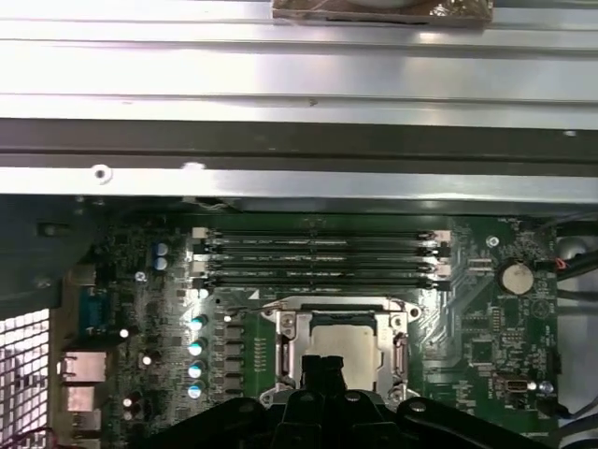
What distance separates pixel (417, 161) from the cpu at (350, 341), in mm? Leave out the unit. 163
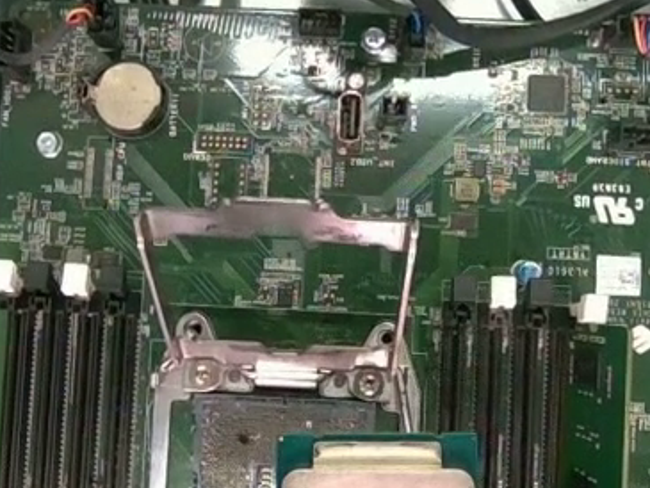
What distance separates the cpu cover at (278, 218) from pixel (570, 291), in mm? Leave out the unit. 87
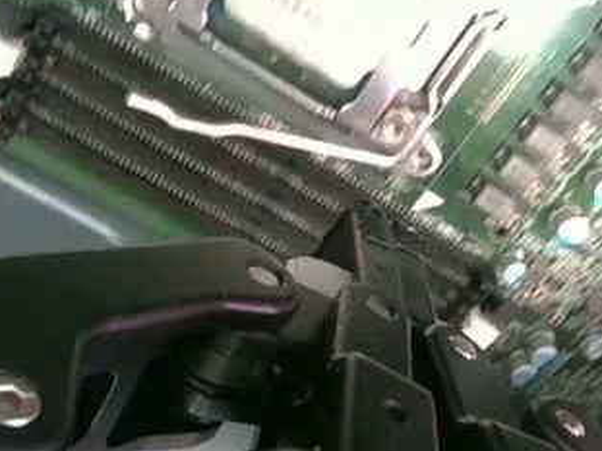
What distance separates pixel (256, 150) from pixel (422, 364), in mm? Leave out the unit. 107
